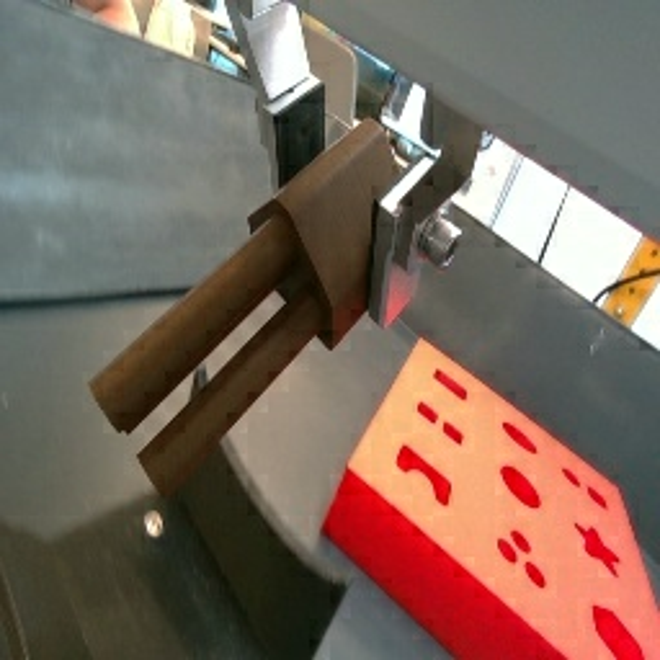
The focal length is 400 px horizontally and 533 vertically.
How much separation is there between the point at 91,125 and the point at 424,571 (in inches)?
15.57

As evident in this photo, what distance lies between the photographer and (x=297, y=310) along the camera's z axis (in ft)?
0.40

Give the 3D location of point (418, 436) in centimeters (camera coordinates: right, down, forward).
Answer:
(7.7, 6.4, 32.0)

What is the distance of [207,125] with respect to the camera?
47.0 centimetres

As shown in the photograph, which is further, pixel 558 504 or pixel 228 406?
pixel 558 504

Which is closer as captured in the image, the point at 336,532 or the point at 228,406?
the point at 228,406

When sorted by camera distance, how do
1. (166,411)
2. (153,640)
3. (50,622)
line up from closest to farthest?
(50,622) → (153,640) → (166,411)

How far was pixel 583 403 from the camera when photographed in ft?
1.59

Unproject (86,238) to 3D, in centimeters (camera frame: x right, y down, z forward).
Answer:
(-20.6, -6.0, 34.9)

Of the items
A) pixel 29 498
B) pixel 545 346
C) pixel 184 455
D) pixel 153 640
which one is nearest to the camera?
pixel 184 455

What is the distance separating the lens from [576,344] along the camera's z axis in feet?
1.61

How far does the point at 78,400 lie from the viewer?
27.5cm

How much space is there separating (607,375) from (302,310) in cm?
49.4

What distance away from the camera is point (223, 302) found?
104mm

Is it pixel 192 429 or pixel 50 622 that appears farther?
pixel 50 622

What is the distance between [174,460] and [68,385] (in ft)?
0.75

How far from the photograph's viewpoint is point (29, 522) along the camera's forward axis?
0.693 feet

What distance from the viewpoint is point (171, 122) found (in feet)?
1.42

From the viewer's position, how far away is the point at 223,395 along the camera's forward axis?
0.11 meters

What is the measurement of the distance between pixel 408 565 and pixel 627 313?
43.4 centimetres

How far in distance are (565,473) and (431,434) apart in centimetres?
16.4

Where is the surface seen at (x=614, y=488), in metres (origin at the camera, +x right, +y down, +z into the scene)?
(0.296, 0.120, 0.403)

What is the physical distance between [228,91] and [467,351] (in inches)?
16.10
